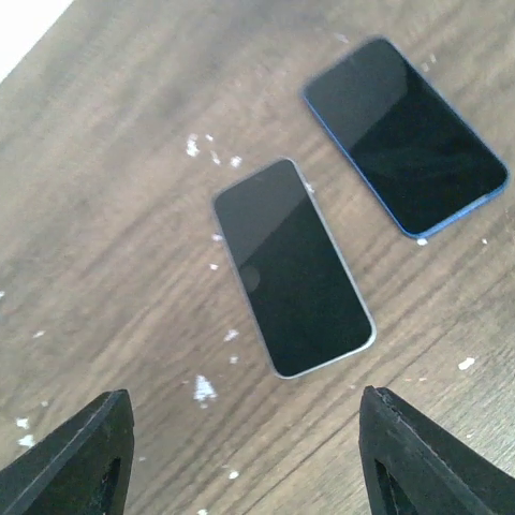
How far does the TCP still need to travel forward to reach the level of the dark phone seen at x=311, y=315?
Still 161 mm.

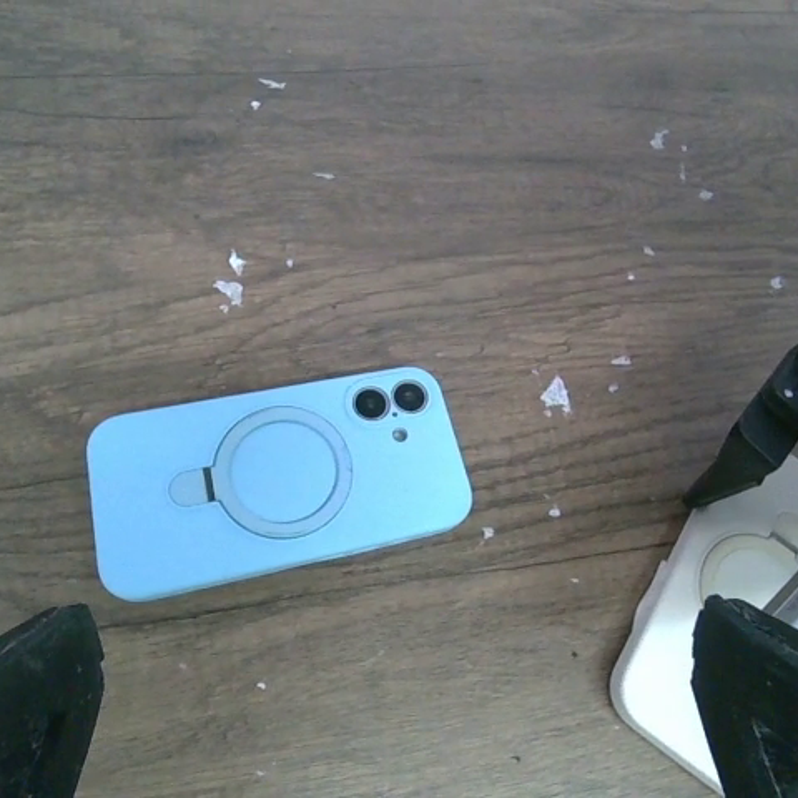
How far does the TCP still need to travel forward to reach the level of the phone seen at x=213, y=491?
Still 150 mm.

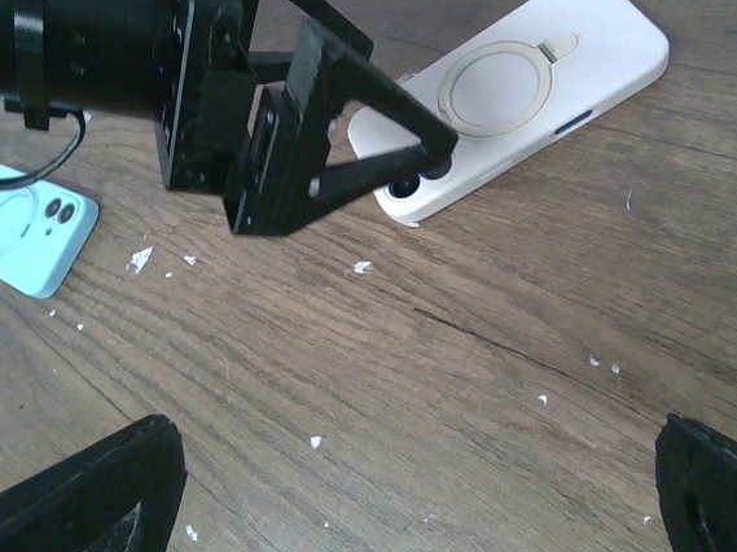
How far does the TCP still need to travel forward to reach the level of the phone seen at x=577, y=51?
Still 188 mm.

